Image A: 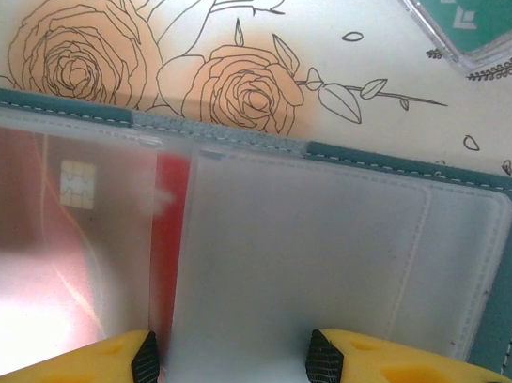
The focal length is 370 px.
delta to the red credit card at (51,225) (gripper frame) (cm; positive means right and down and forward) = [-4.5, -3.0, 0.8]
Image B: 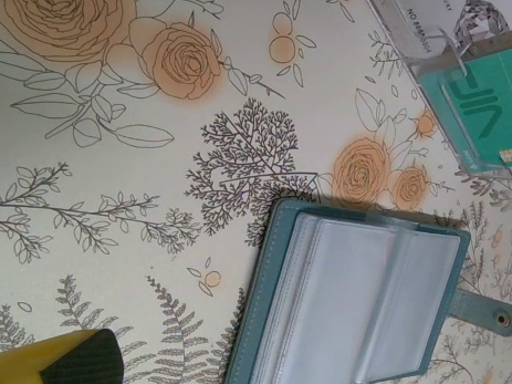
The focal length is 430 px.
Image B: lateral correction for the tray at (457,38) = right
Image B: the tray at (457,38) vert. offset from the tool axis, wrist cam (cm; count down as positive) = -4.8
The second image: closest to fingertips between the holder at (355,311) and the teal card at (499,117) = holder
